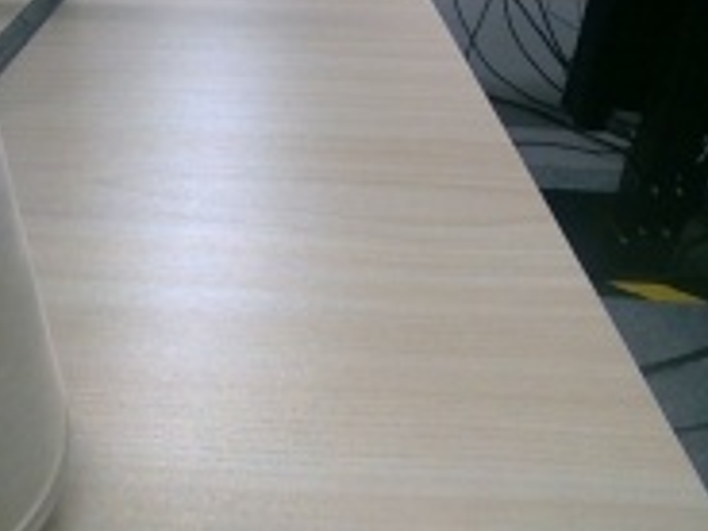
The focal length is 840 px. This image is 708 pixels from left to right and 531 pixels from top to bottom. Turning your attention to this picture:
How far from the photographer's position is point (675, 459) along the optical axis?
166 millimetres

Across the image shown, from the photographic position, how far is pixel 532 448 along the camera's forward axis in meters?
0.17

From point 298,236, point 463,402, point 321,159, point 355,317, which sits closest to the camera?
point 463,402

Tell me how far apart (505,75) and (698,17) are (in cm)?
50.1

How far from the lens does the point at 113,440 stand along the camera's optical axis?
0.518 ft

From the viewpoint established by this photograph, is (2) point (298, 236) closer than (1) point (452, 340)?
No

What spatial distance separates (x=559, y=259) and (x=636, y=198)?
4.181 feet

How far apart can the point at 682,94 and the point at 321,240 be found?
47.66 inches

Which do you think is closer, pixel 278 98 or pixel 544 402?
pixel 544 402

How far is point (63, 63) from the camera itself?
0.34 metres

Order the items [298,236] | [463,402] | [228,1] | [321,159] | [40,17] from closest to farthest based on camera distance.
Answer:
[463,402] < [298,236] < [321,159] < [40,17] < [228,1]

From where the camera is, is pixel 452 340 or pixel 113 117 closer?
pixel 452 340

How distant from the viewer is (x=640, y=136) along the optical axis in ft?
4.54

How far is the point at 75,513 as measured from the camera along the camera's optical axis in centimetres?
14.2

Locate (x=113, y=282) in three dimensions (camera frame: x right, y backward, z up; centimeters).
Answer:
(-6.0, -20.4, -0.4)

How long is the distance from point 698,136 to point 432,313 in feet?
4.19

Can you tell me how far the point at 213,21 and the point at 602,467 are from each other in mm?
299

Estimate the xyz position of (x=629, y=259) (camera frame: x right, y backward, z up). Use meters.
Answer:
(0.462, -1.484, 0.011)

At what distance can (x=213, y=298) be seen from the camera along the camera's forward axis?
20.0 centimetres

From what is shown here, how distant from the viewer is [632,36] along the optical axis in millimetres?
1298

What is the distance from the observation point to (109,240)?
0.722 ft

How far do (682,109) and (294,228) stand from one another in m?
1.22

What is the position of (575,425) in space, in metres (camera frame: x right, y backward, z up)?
(0.043, -0.172, -0.032)
